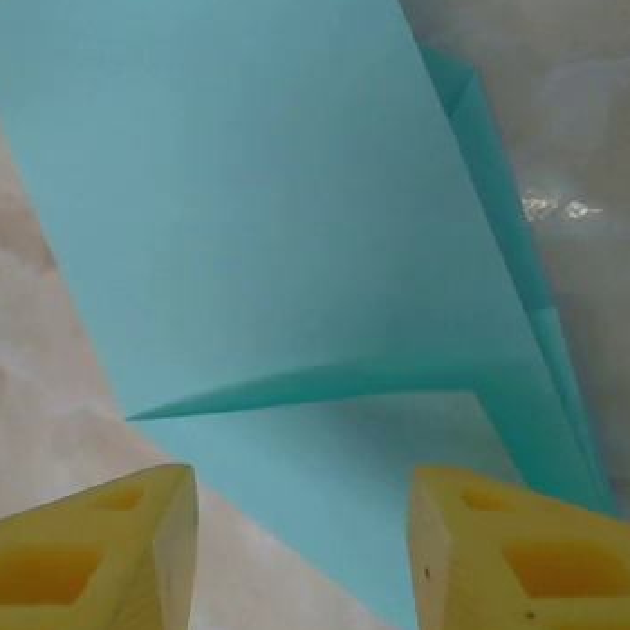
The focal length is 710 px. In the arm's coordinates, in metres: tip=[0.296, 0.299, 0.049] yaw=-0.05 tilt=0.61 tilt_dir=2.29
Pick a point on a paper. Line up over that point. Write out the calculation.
Paper: pixel (197, 58)
Going straight down, the gripper lands at: (381, 433)
Error right in the image ≈ -0.030 m
Error up in the image ≈ 0.065 m
Image right, in the arm's axes = (cos(yaw), sin(yaw)) = (cos(-0.05), sin(-0.05)) = (0.999, -0.050)
Image up, in the arm's axes = (-sin(yaw), cos(yaw)) = (0.050, 0.999)
Move = error right * image right + error up * image up = -0.030 * (0.999, -0.050) + 0.065 * (0.050, 0.999) = (-0.027, 0.066) m
New position = tip + move = (0.296, 0.299) + (-0.027, 0.066) = (0.269, 0.365) m
Distance to move = sqrt((-0.027)^2 + 0.066^2) = 0.071 m
Lined up to begin with (within 0.02 m)? 0.071 >= 0.02, so no
